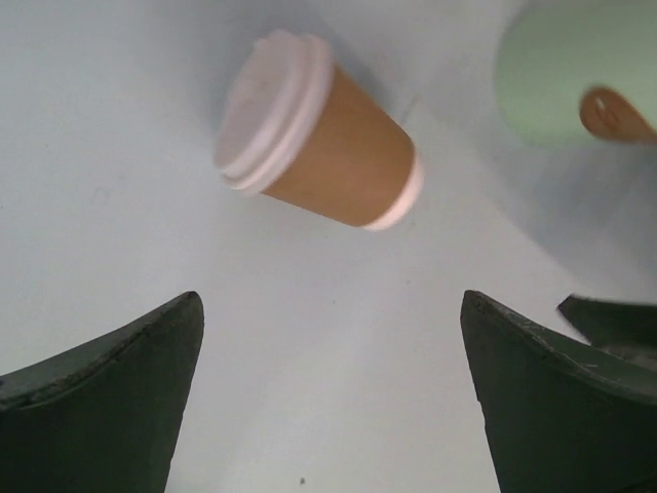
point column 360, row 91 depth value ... 8.9 inches
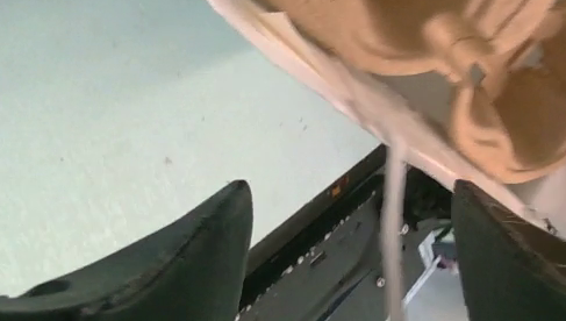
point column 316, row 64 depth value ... 5.7 inches
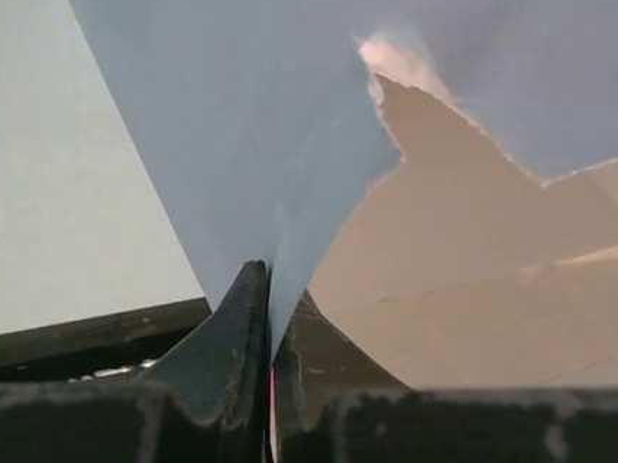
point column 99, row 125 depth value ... 12.6 inches
